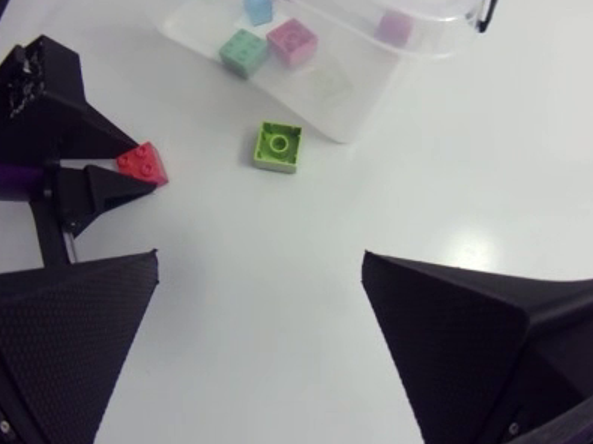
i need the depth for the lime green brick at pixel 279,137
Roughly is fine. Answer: approximately 25 cm
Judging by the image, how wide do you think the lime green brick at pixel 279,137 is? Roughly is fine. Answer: approximately 3 cm
